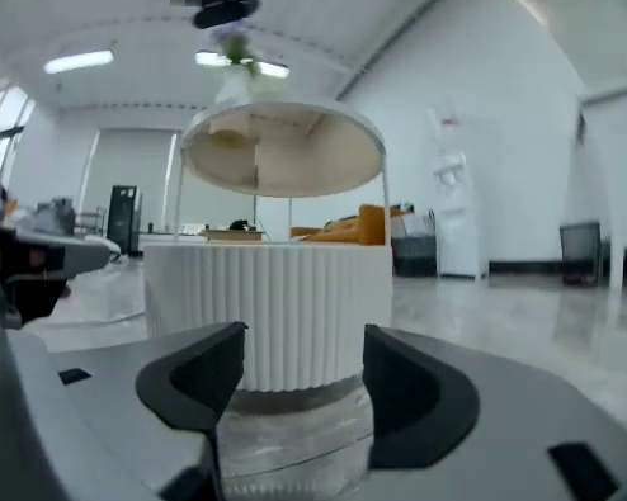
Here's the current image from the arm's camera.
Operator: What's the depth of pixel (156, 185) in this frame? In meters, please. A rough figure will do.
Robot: 2.75 m
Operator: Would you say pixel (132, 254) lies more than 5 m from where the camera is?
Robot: No
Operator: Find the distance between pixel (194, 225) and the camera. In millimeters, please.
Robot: 3119 mm
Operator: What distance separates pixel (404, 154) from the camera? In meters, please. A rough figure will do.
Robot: 1.79 m
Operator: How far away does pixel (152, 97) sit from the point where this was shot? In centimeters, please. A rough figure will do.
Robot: 213 cm
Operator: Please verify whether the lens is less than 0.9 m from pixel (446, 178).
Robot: No
